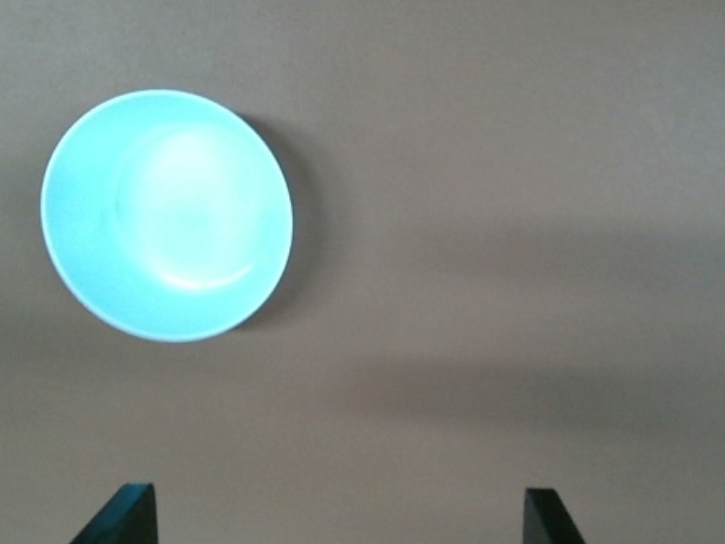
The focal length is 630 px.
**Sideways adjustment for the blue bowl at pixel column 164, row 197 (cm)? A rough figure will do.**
Left by 11 cm.

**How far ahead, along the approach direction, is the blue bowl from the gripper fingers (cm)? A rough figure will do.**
~18 cm.

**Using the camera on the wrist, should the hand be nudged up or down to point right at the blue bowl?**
Up.

